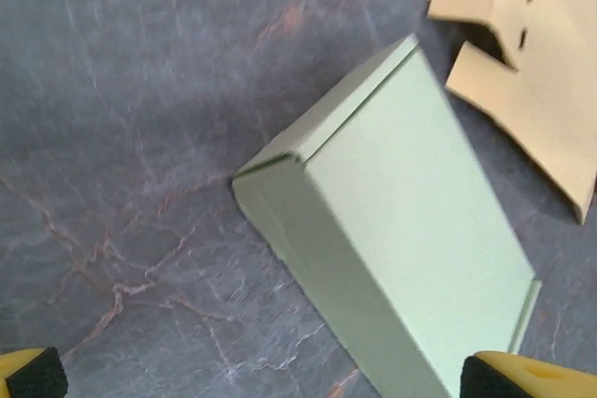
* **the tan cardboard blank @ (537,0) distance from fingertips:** 36 cm
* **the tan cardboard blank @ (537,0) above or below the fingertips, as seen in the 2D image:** above
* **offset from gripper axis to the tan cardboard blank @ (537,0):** 21 cm to the right, 8 cm up
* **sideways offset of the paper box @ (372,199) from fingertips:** 4 cm to the right
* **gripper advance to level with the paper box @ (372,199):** 8 cm
